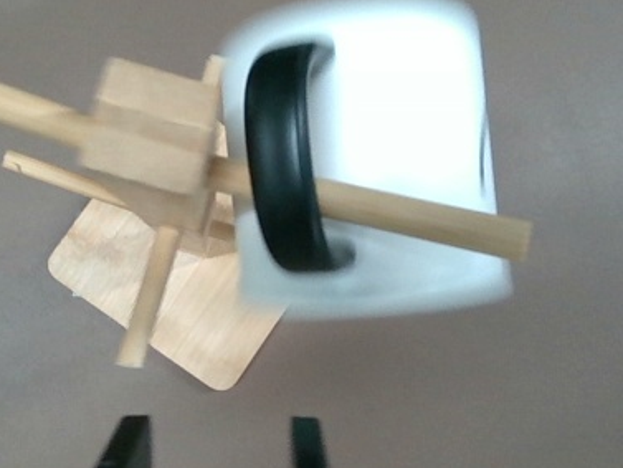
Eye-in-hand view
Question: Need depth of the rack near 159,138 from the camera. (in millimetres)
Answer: 134 mm

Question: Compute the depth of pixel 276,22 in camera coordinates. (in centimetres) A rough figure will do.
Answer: 50 cm

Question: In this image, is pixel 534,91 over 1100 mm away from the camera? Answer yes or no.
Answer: No

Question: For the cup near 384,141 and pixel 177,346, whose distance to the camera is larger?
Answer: Pixel 177,346

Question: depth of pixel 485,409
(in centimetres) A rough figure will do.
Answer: 49 cm

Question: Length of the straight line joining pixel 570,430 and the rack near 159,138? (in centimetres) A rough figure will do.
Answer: 46 cm

